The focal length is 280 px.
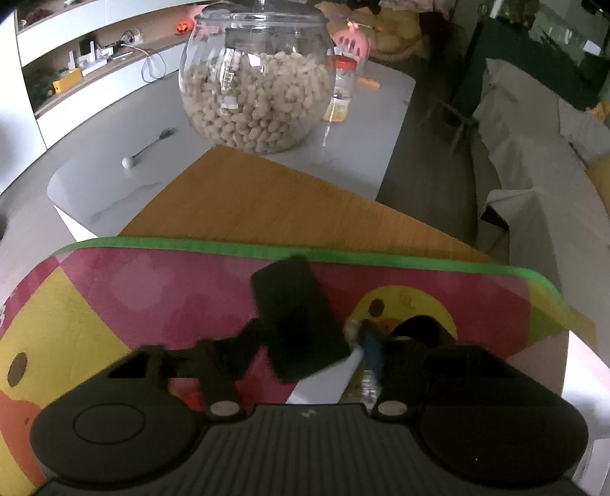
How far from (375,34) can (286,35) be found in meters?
1.464

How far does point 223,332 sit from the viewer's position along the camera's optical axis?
0.526 ft

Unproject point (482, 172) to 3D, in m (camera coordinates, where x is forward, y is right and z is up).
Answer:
(1.070, 0.777, 0.384)

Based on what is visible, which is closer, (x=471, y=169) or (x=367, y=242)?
(x=367, y=242)

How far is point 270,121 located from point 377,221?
0.252m

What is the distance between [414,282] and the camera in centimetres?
20.6

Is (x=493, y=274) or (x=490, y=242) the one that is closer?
(x=493, y=274)

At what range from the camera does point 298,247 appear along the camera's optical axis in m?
0.211

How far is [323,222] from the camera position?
0.234 metres

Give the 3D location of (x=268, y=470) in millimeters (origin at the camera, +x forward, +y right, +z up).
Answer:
(38, -7, -36)

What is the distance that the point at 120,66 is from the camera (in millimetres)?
1175

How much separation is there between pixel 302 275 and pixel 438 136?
166.2 cm

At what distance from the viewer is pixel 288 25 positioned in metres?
0.316

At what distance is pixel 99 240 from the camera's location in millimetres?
191

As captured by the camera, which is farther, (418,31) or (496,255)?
(418,31)

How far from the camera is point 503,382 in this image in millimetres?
56

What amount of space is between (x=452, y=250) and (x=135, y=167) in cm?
48.9

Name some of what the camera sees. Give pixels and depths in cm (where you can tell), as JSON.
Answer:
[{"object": "cube", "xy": [328, 382]}, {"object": "small bottle", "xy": [341, 92], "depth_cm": 53.2}, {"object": "grey table", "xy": [95, 179], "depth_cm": 38.2}, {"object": "spoon", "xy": [166, 133], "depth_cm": 47.1}]
